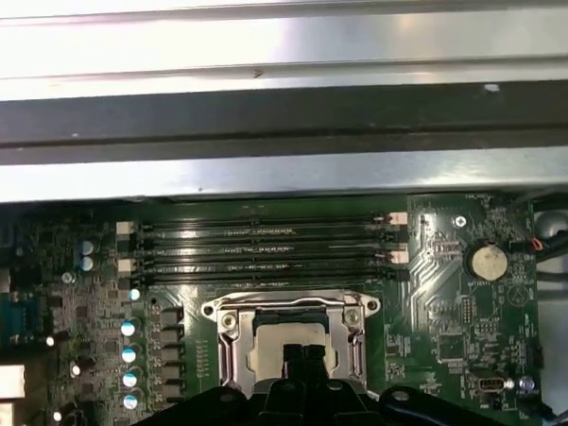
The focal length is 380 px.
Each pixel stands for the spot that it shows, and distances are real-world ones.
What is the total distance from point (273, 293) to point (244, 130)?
15.8cm

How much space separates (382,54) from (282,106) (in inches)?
7.96

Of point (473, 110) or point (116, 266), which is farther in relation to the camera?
point (116, 266)

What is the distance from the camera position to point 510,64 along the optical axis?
0.775ft

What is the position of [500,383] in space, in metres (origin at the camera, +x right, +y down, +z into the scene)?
(0.118, 0.093, 0.203)

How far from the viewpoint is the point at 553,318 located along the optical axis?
22.9 cm

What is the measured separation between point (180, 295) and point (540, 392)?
0.703ft

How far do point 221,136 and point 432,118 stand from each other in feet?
0.12

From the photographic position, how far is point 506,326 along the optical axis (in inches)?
8.48

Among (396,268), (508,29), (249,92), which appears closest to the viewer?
(249,92)

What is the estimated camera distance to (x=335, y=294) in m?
0.21

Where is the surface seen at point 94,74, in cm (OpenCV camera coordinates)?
(-12.3, -9.0, 23.9)

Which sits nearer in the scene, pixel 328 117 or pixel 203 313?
pixel 328 117

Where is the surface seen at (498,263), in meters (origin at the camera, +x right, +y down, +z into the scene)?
(0.120, 0.028, 0.210)

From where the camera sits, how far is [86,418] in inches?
8.26

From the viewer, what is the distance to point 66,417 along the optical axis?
20.4 centimetres

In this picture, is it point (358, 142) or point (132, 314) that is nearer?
point (358, 142)

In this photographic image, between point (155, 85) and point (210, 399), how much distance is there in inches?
7.85

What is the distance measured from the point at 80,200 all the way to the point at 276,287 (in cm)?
15.3

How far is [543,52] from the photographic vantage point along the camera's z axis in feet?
0.77

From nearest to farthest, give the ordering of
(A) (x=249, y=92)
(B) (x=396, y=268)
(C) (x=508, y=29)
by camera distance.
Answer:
(A) (x=249, y=92)
(B) (x=396, y=268)
(C) (x=508, y=29)

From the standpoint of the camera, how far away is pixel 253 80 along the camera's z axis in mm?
242

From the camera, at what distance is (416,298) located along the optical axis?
21.6 centimetres
